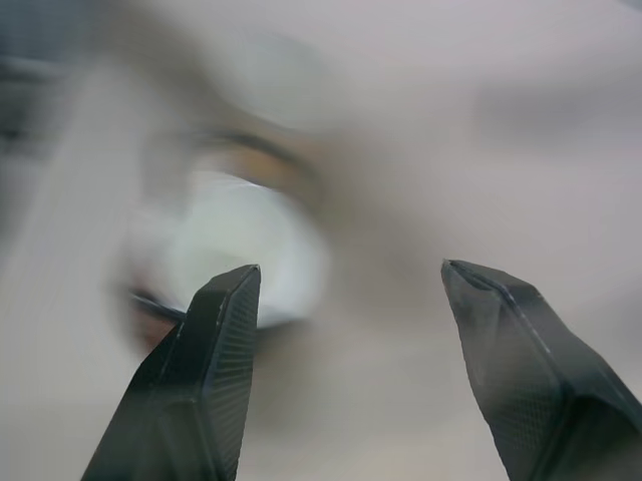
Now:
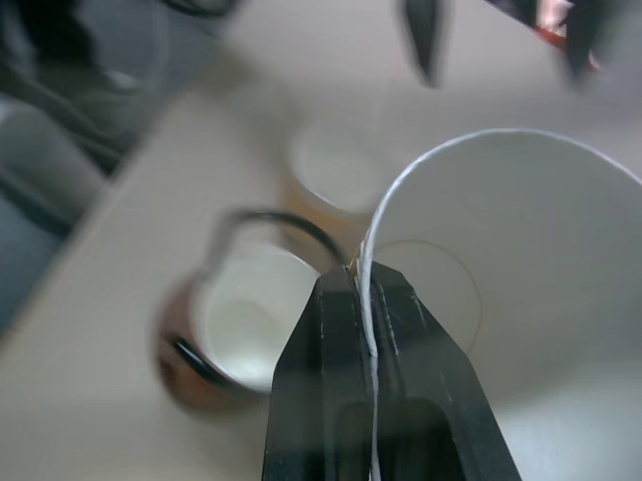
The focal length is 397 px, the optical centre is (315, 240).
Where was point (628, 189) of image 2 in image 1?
moved
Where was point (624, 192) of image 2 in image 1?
moved
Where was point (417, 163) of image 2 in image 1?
moved
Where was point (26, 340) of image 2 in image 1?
out of view
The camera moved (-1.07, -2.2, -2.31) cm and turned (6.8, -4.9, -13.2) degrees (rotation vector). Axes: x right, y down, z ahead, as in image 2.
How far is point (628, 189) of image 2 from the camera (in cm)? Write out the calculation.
Same point in image 1: it moved, so can't triangulate
Estimated depth: about 9.1 cm
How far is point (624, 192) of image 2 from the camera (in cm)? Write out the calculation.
Same point in image 1: it moved, so can't triangulate
Estimated depth: about 9.2 cm
